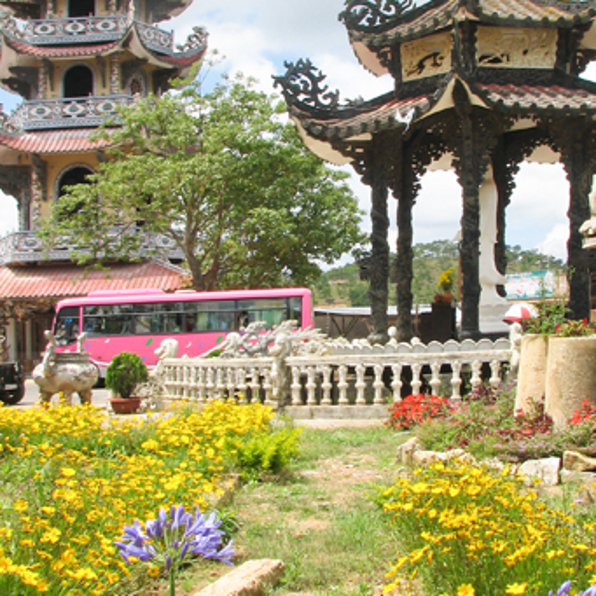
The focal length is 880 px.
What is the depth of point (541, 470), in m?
7.383
